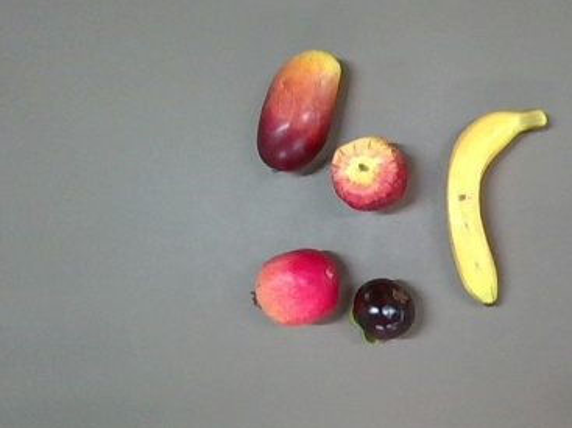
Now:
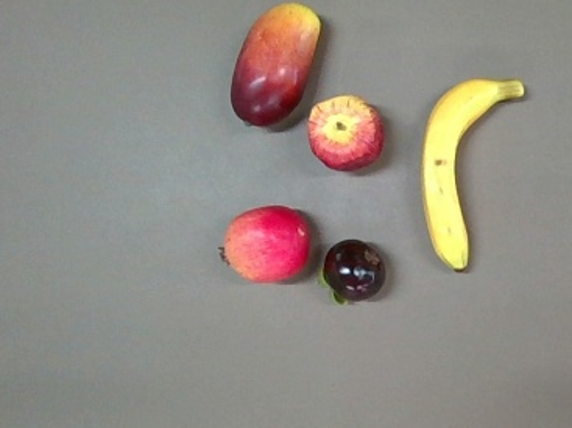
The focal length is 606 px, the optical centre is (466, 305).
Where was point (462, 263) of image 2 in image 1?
[491, 297]
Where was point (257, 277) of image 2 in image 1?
[288, 320]
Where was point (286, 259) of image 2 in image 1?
[315, 301]
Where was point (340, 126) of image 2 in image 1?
[363, 168]
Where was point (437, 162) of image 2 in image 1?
[461, 197]
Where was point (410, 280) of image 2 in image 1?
[440, 317]
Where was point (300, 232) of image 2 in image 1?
[328, 274]
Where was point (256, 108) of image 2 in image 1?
[281, 154]
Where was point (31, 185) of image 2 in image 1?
[77, 240]
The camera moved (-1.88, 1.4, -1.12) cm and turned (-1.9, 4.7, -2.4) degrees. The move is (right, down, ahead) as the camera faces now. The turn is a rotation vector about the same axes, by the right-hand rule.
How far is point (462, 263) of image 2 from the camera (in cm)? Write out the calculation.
Match in image 1: (491, 297)
Lens distortion: small
Corrected for the turn = (491, 297) rotated by (1.9, -4.7, 2.4) degrees = (442, 277)
Disparity in x = 442 - 462 = -20 px
Pixels from centre = 442 - 466 = -24 px
Depth = (focal length * move right - pixels from centre * move ahead) / disparity = (606 * (-1.88) - (-24) * (-1.12)) / (-20) = (-1139.28 - 26.88) / (-20) = -1166.16 / (-20) = 58.3 cm
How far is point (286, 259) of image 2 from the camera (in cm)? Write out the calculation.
Match in image 1: (315, 301)
Lens distortion: small
Corrected for the turn = (315, 301) rotated by (1.9, -4.7, 2.4) degrees = (262, 273)
Disparity in x = 262 - 286 = -24 px
Pixels from centre = 262 - 466 = -204 px
Depth = (focal length * move right - pixels from centre * move ahead) / disparity = (606 * (-1.88) - (-204) * (-1.12)) / (-24) = (-1139.28 - 228.48) / (-24) = -1367.76 / (-24) = 57.0 cm
